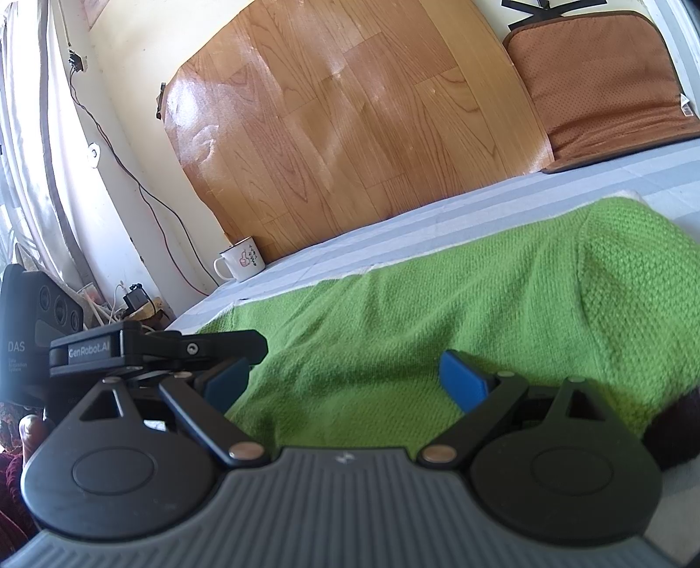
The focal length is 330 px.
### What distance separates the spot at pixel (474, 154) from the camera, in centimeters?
around 51.3 centimeters

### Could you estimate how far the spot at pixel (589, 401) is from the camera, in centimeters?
around 6.7 centimeters

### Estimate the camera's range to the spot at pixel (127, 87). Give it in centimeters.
around 64.8 centimeters

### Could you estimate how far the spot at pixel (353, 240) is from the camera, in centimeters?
around 57.9 centimeters

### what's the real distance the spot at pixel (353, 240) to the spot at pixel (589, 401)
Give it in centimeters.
around 52.7 centimeters

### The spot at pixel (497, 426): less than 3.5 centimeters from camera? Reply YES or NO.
NO

